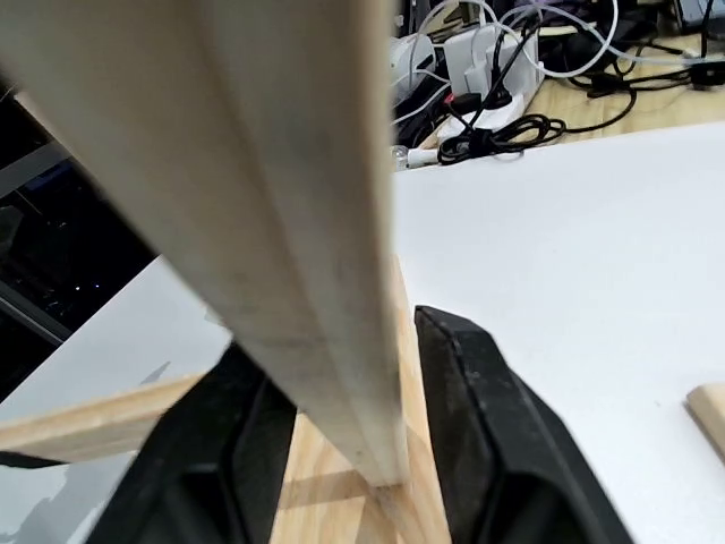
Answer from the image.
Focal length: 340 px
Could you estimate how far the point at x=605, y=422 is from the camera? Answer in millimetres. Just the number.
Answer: 178
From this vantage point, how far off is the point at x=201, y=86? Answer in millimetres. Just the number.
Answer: 34
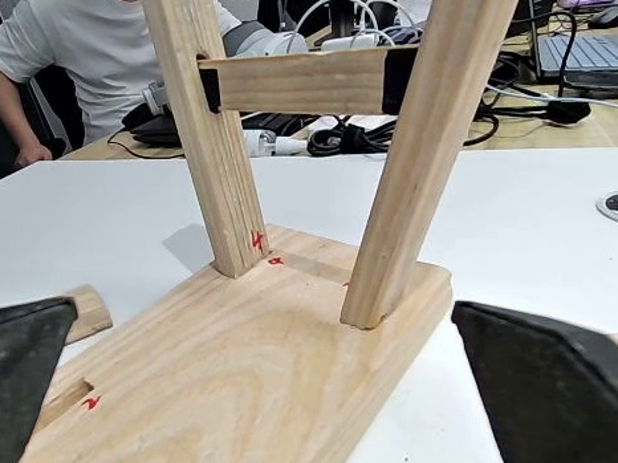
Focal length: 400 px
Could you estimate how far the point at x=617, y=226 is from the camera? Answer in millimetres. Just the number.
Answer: 307
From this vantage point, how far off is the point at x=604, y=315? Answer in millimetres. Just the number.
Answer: 232
